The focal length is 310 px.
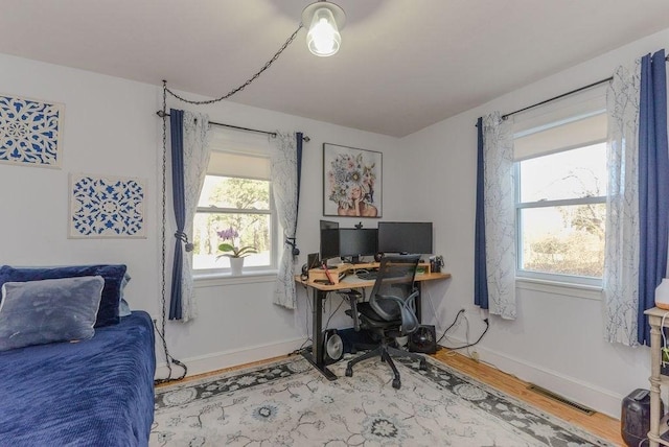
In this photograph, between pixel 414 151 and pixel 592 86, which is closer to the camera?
pixel 592 86

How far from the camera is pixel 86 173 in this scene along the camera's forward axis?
7.61 feet

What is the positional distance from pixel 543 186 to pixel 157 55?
3065 millimetres

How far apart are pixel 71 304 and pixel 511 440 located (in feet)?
8.75

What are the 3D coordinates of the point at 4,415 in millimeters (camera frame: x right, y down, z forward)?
(-1124, 654, 1063)

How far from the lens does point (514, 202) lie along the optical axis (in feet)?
8.84

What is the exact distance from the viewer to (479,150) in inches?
113

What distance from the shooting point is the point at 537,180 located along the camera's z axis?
2594 millimetres

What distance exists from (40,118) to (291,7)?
196 centimetres

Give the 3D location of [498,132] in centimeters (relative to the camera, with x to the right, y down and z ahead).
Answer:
(141, -79, 270)

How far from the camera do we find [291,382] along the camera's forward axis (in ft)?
8.13

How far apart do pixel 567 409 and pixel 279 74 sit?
3.14m

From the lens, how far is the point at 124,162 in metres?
2.46

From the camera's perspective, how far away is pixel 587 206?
2289 mm

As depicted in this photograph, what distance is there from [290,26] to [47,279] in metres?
2.16

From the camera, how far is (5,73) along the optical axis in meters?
2.12

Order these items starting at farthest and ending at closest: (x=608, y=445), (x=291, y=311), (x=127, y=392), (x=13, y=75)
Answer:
1. (x=291, y=311)
2. (x=13, y=75)
3. (x=608, y=445)
4. (x=127, y=392)

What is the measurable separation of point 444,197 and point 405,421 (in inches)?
85.1

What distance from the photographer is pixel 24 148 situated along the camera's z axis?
84.9 inches

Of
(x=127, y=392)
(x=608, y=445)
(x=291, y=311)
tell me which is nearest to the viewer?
(x=127, y=392)

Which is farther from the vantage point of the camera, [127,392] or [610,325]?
[610,325]

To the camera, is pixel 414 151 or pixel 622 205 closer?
pixel 622 205

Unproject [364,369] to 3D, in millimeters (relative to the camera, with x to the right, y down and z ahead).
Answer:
(259, 1270, 2719)
